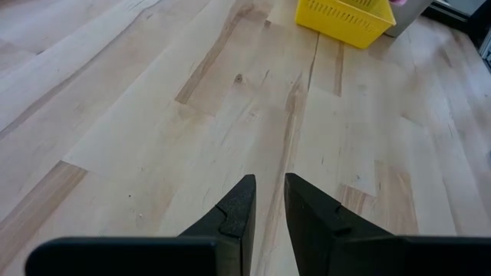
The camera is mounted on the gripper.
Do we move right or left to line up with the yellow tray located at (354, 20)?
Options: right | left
right
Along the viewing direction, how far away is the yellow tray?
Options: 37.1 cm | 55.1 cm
37.1 cm
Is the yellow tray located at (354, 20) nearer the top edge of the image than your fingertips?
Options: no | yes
yes
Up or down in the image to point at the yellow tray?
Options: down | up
up
